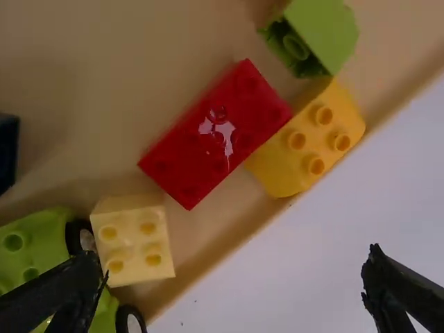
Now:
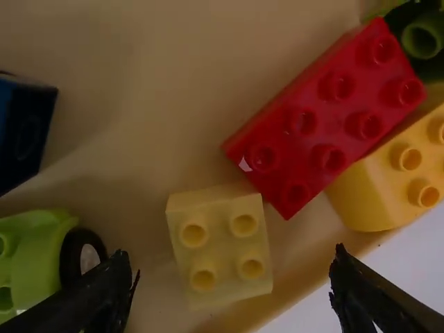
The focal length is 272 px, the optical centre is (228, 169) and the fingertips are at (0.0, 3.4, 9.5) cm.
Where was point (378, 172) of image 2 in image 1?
[279, 149]
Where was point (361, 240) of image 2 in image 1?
[278, 203]
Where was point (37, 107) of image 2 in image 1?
[4, 138]
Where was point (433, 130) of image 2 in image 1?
[312, 116]
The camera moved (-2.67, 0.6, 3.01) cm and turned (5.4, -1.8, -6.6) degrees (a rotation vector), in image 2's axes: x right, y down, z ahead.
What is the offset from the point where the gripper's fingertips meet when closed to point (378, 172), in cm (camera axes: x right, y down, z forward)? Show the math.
Match in image 1: (279, 149)
Lens distortion: small
Corrected for the turn = (279, 149) rotated by (-5.4, 1.8, 6.6) degrees = (288, 181)
Shift in x = 288 - 378 = -90 px
Pixels from centre = 288 - 228 = 60 px
Depth = (focal length * move right - pixels from centre * move ahead) / shift = (272 * (-2.67) - 60 * 3.01) / (-90) = (-726.24 - 180.6) / (-90) = -906.84 / (-90) = 10.1 cm
Right of the camera = (x - centre x) * depth / focal length = (378 - 228) * 10.1 / 272 = 5.6 cm
Down from the camera = (y - centre y) * depth / focal length = (172 - 169) * 10.1 / 272 = 0.1 cm
Offset = (right, down, depth) - fingertips = (5.6, 0.1, 10.1) - (0.0, 3.4, 9.5) = (5.6, -3.3, 0.6) cm
If I closed now, would that point be between the fingertips? no
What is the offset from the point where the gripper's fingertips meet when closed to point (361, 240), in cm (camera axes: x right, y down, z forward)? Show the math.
Match in image 1: (278, 203)
Lens distortion: small
Corrected for the turn = (278, 203) rotated by (-5.4, 1.8, 6.6) degrees = (282, 236)
Shift in x = 282 - 361 = -79 px
Pixels from centre = 282 - 228 = 54 px
Depth = (focal length * move right - pixels from centre * move ahead) / shift = (272 * (-2.67) - 54 * 3.01) / (-79) = (-726.24 - 162.54) / (-79) = -888.78 / (-79) = 11.3 cm
Right of the camera = (x - centre x) * depth / focal length = (361 - 228) * 11.3 / 272 = 5.5 cm
Down from the camera = (y - centre y) * depth / focal length = (240 - 169) * 11.3 / 272 = 2.9 cm
Offset = (right, down, depth) - fingertips = (5.5, 2.9, 11.3) - (0.0, 3.4, 9.5) = (5.5, -0.5, 1.8) cm
If I closed now, would that point be between the fingertips? no
